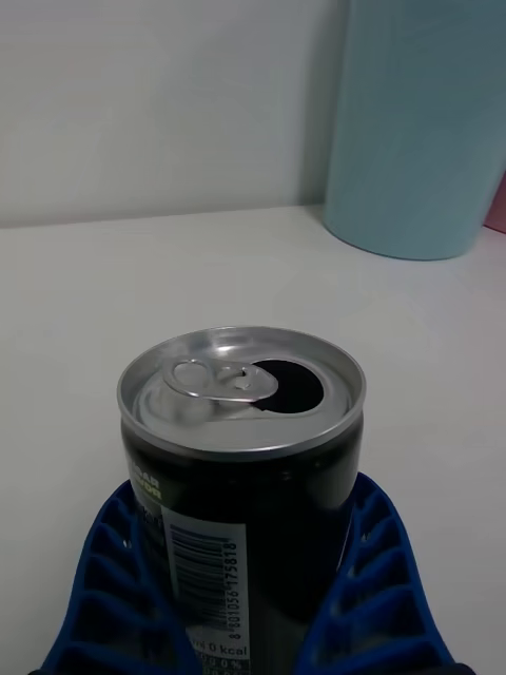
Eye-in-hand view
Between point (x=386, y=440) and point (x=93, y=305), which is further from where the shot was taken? point (x=93, y=305)
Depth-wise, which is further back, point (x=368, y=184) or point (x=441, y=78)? point (x=368, y=184)
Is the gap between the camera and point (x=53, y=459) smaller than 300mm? yes
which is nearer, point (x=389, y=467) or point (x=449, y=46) point (x=389, y=467)
